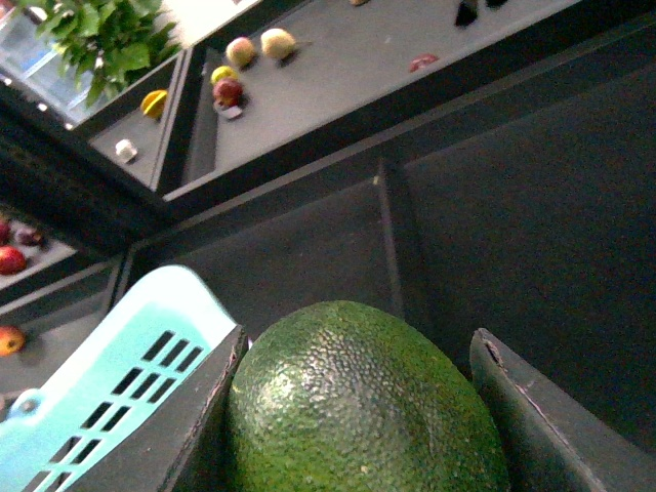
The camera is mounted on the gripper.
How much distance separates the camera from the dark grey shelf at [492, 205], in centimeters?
60.0 centimeters
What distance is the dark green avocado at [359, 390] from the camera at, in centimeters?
6.8 centimeters
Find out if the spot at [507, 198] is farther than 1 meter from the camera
no
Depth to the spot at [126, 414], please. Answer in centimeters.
29.2 centimeters
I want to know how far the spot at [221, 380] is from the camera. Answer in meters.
0.075 meters
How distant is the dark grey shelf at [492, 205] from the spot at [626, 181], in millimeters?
165 millimeters
